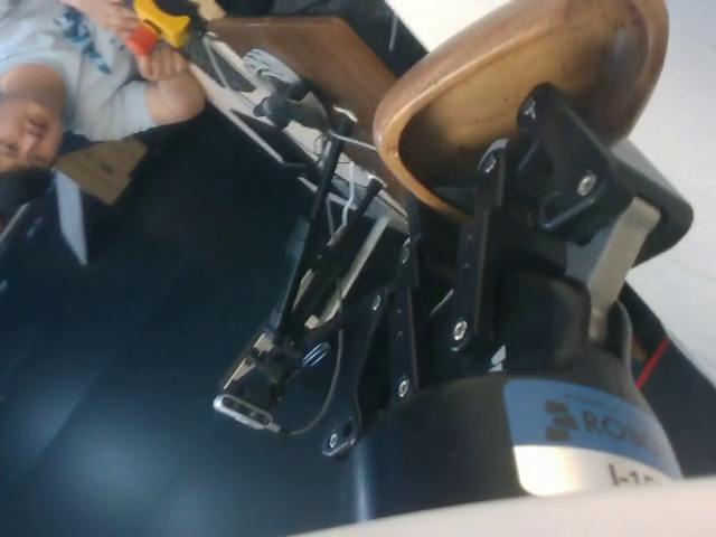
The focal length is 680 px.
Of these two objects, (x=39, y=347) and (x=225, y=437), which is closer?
(x=225, y=437)

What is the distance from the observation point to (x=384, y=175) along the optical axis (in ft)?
3.624

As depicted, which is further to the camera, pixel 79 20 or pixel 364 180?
pixel 79 20

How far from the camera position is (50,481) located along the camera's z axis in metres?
2.355

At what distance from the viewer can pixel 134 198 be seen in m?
3.032

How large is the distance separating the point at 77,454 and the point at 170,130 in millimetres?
1482

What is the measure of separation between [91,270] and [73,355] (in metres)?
0.433

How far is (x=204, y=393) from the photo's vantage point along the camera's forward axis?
2056 mm

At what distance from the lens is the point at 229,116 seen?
5.362ft

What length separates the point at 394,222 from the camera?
1.477m

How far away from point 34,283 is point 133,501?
1757 millimetres

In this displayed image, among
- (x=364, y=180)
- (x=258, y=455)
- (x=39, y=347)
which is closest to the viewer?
(x=364, y=180)

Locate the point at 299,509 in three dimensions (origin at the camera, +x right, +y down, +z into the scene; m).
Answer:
(-0.145, 0.542, 1.616)

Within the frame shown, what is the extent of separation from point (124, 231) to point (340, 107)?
7.413ft

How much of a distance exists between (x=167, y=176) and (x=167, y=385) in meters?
1.082

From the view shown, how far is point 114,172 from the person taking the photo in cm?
299.1

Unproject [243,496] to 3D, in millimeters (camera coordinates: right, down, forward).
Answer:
(-302, 556, 1760)

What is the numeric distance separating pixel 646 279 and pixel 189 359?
1749 mm

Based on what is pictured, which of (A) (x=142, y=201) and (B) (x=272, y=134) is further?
(A) (x=142, y=201)

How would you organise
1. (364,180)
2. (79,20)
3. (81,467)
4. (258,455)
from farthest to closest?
1. (81,467)
2. (258,455)
3. (79,20)
4. (364,180)

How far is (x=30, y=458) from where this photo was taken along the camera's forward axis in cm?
251.9

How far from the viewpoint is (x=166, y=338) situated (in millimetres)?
2331

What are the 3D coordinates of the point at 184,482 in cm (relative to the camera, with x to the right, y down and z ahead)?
(-49.7, 57.0, 192.8)
